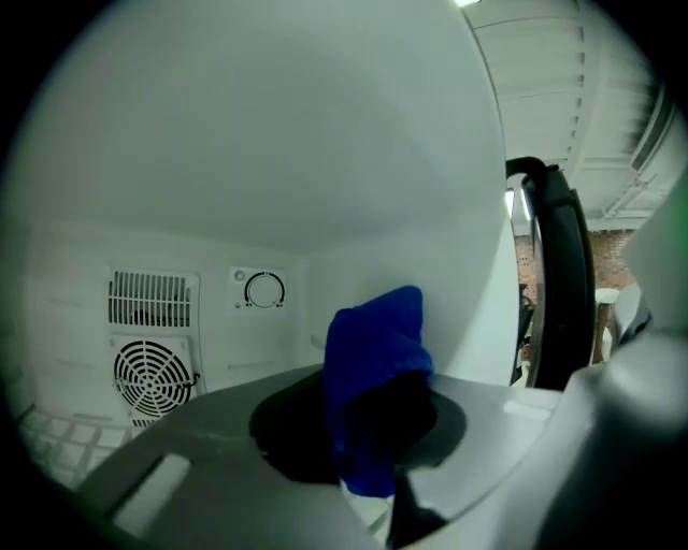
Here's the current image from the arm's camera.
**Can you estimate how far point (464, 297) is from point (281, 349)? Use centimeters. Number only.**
19.2

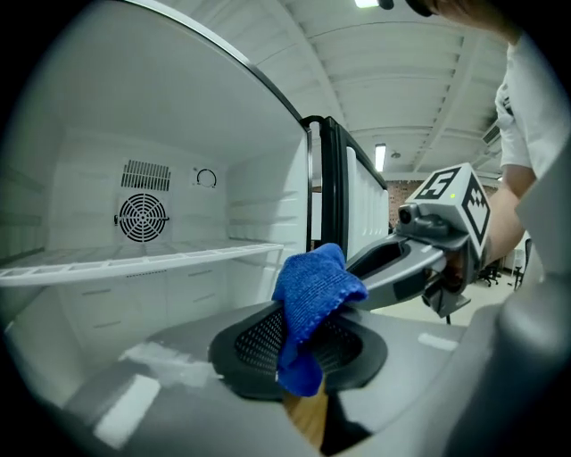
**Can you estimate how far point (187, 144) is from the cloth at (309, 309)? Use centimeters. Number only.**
32.0

